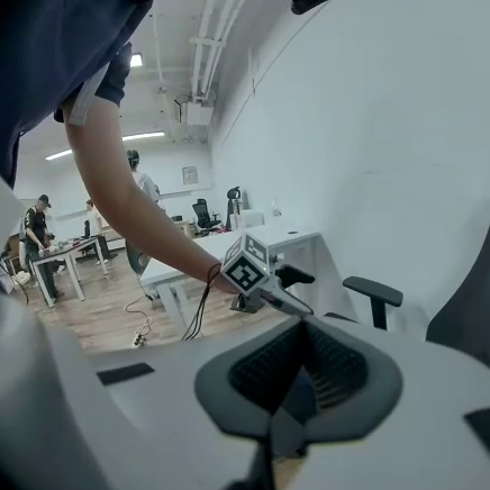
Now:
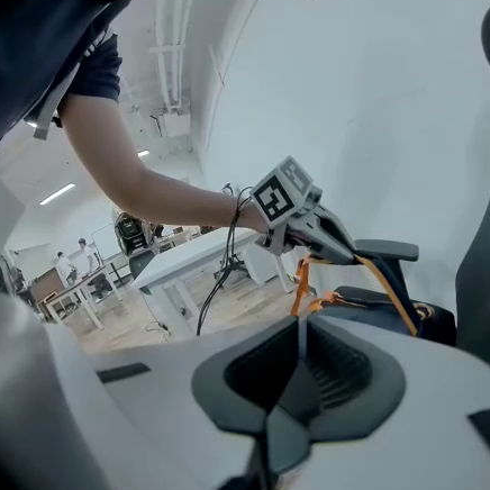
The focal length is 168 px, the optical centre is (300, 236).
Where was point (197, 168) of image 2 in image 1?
[207, 160]
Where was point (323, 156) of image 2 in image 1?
[336, 193]
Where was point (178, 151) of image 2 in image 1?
[192, 139]
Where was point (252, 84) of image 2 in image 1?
[283, 103]
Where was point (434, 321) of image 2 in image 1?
hidden
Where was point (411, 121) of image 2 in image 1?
[421, 190]
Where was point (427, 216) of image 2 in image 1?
[416, 270]
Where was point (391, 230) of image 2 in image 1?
[383, 274]
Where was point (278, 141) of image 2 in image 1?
[297, 164]
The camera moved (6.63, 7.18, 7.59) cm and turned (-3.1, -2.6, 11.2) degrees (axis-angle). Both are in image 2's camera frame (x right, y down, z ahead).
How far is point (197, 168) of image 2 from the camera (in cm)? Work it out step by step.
In image 1: (207, 160)
Lens distortion: too large to triangulate
Depth by eye ≈ 434.7 cm
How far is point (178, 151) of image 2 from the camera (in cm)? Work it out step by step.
In image 1: (192, 139)
Lens distortion: too large to triangulate
Depth by eye ≈ 393.6 cm
